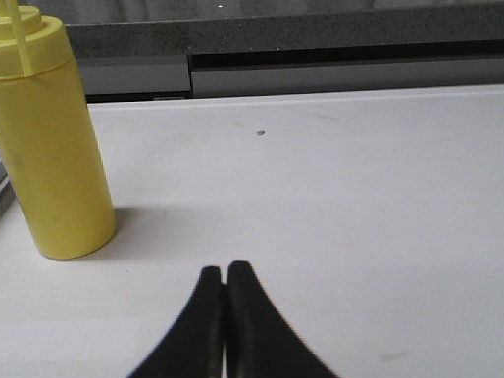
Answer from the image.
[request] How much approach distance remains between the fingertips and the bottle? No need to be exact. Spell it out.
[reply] Seven inches
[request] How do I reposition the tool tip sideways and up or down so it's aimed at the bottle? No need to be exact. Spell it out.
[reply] Five inches to the left; one inch up
